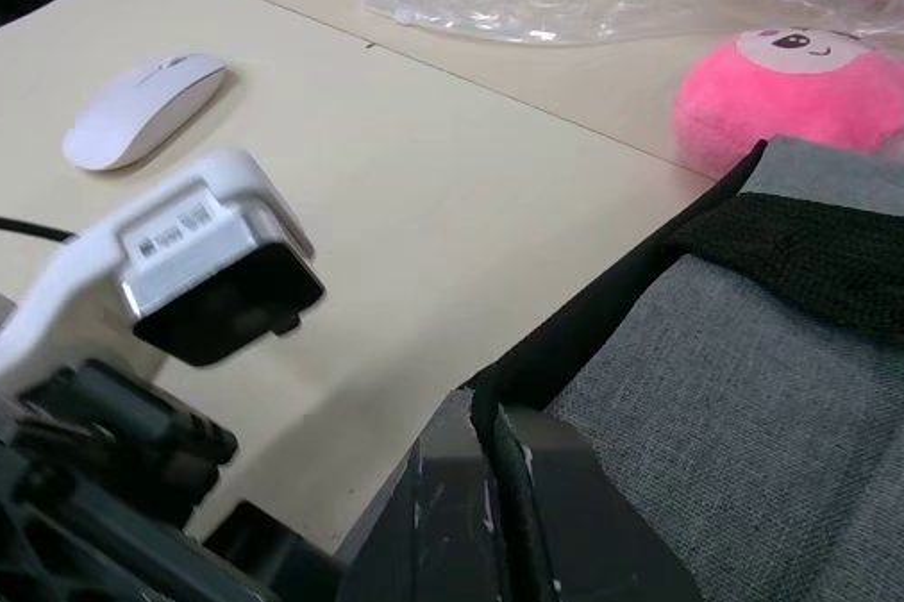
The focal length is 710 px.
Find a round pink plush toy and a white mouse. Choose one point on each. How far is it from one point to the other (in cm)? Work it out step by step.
Round pink plush toy: pixel (804, 83), depth ≈ 25.4 cm
White mouse: pixel (142, 108), depth ≈ 40.3 cm
Gap across the image ≈ 30.4 cm
Depth gap = 40.3 − 25.4 = 14.9 cm
Distance = √(gap across the image² + depth gap²) = √(30.4² + 14.9²) = 33.9 cm
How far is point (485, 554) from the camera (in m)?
0.064
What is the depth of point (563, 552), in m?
0.063
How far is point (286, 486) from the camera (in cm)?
25.1
